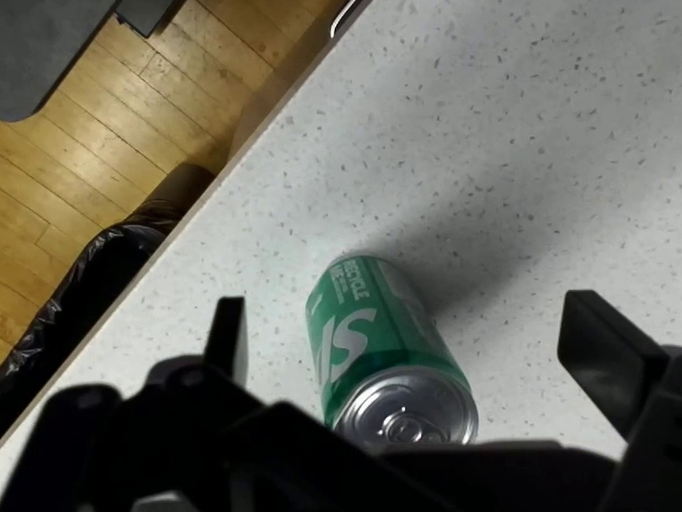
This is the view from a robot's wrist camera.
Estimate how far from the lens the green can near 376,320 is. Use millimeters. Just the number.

236

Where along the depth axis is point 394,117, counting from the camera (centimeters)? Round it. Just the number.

28

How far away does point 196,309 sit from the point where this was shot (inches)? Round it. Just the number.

12

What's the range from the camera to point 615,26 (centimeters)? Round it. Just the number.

27

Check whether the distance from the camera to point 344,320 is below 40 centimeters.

Yes

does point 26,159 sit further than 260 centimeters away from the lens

No

